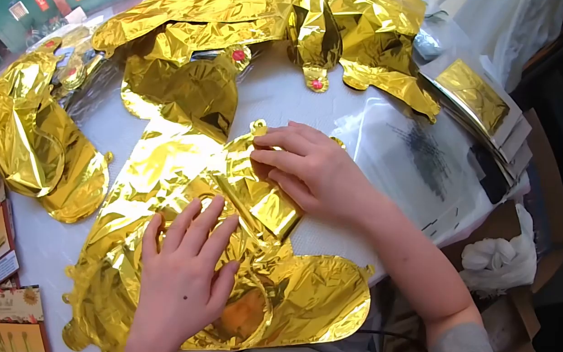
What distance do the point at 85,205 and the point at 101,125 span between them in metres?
0.119

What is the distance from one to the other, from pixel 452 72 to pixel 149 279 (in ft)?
1.937

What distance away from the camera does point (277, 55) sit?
0.417 metres

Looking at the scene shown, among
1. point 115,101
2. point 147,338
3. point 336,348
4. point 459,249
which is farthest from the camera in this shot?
point 459,249

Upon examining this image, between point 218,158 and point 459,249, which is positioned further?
point 459,249

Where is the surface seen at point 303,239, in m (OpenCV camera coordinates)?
(0.028, 0.077, 0.334)

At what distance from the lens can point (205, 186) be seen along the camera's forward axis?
0.330 metres

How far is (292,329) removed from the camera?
0.968 ft

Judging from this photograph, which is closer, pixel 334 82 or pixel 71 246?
pixel 71 246

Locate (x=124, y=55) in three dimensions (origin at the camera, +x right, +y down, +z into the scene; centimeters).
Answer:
(-22.5, -19.5, 34.7)

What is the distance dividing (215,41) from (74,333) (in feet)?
1.412

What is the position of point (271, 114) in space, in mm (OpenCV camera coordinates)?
(-12, -85, 380)

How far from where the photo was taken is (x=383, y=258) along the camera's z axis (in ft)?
1.043

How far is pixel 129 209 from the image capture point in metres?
0.309

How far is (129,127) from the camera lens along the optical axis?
0.343 m

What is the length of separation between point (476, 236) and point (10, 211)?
98.4 centimetres

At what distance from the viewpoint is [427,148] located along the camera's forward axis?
1.331ft

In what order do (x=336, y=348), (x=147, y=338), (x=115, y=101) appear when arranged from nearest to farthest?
(x=147, y=338) < (x=115, y=101) < (x=336, y=348)

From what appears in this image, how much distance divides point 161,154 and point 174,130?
0.122 feet

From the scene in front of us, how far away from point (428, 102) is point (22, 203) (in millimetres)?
666

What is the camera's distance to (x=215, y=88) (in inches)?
13.07

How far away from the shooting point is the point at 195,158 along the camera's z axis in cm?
34.0

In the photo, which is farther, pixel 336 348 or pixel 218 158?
pixel 336 348
